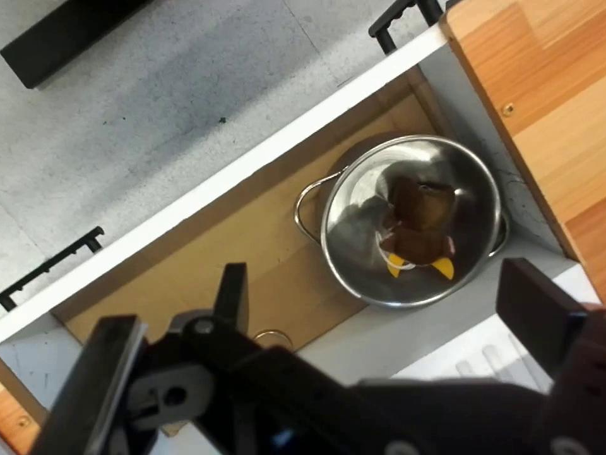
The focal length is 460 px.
Query: What depth would a depth sensor at the camera report for the surface at (601, 37) in m?
Result: Roughly 0.247 m.
Query: How far into the scene is the brown plush toy, counting from the camera in m?
Result: Its depth is about 0.328 m.
Query: Tell me the distance from the viewpoint to the shiny metal pot located at (356, 233). In m, please.
Result: 0.336 m from the camera.
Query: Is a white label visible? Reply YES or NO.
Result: NO
